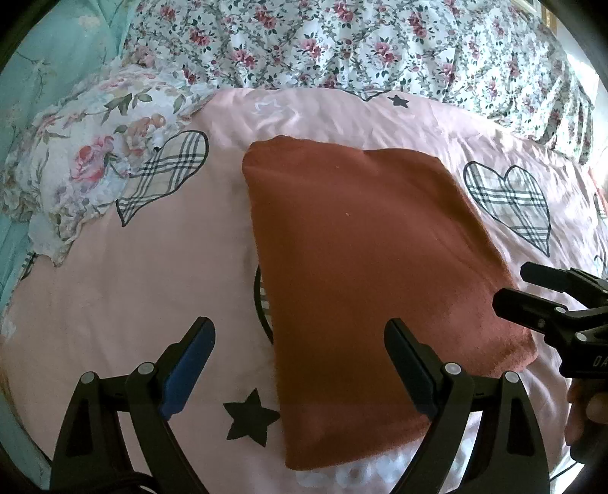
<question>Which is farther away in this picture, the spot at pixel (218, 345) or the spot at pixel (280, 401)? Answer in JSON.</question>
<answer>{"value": "spot at pixel (218, 345)"}</answer>
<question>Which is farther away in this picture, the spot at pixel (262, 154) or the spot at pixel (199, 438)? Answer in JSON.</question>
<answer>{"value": "spot at pixel (262, 154)"}</answer>
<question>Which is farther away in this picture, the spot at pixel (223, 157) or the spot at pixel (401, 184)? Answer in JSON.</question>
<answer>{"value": "spot at pixel (223, 157)"}</answer>
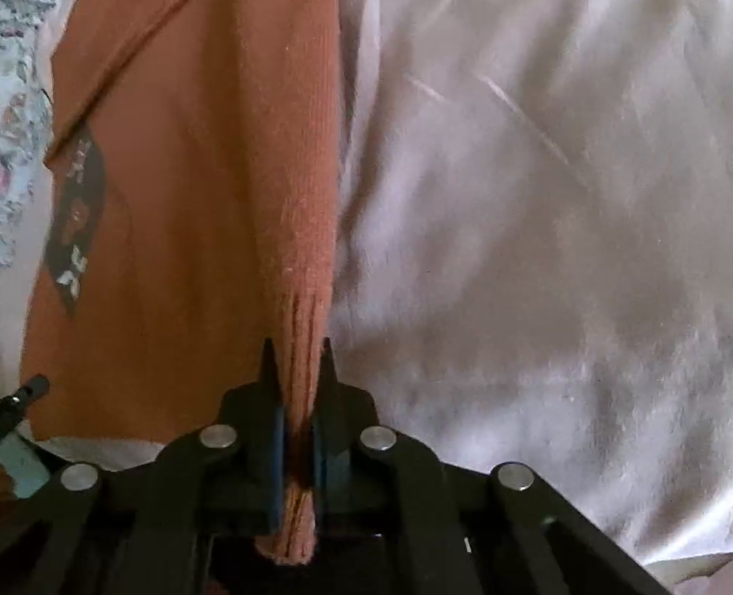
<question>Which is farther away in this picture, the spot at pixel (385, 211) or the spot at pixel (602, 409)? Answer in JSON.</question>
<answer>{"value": "spot at pixel (385, 211)"}</answer>
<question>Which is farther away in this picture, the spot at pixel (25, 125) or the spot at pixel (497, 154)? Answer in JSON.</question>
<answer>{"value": "spot at pixel (25, 125)"}</answer>
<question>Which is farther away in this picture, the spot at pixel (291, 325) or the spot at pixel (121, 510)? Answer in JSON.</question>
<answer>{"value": "spot at pixel (291, 325)"}</answer>
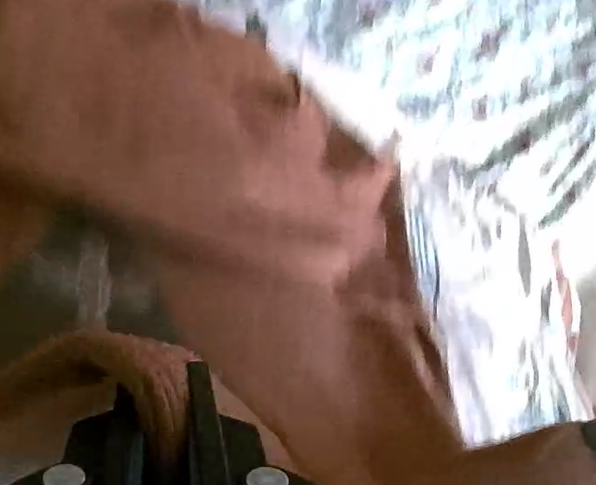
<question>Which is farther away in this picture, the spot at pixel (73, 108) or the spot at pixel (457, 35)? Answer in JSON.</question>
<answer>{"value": "spot at pixel (457, 35)"}</answer>
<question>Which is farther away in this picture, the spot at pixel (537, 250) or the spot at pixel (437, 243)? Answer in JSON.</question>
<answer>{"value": "spot at pixel (537, 250)"}</answer>
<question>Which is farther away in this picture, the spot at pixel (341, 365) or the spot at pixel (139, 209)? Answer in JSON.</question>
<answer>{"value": "spot at pixel (341, 365)"}</answer>
